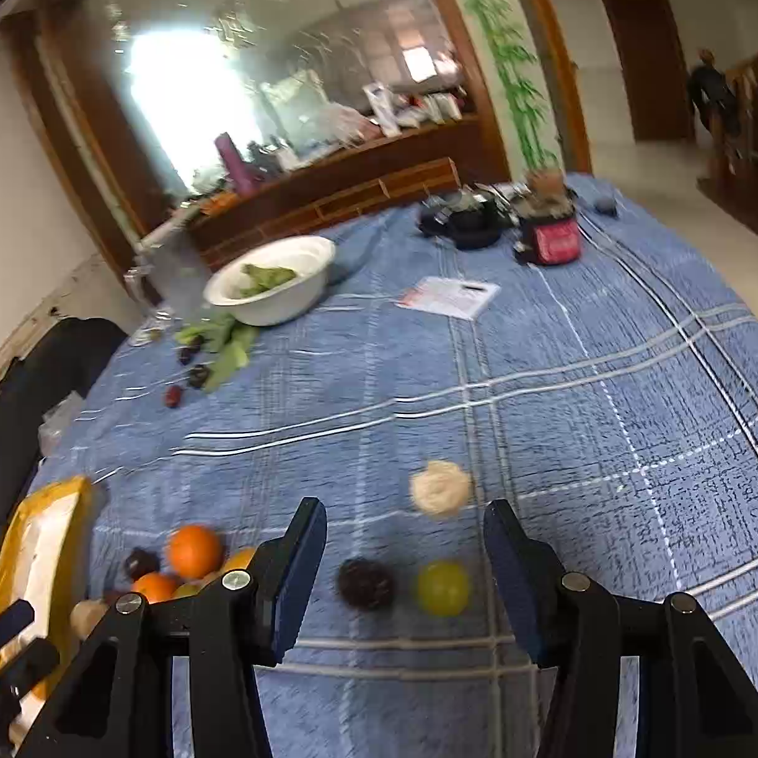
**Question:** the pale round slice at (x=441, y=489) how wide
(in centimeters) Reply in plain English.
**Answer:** Measured across, the pale round slice at (x=441, y=489) comes to 3.1 cm.

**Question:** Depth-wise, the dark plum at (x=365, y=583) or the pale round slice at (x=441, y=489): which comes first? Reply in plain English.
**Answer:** Looking at the dark plum at (x=365, y=583) and the pale round slice at (x=441, y=489), the camera sits closer to the dark plum.

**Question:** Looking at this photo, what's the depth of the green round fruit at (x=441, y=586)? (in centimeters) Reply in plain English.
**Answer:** From where the picture was taken, the green round fruit at (x=441, y=586) is about 14.8 cm away.

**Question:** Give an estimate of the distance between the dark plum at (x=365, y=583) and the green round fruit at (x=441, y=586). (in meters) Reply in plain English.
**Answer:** The actual distance between the dark plum at (x=365, y=583) and the green round fruit at (x=441, y=586) is close to 0.035 m.

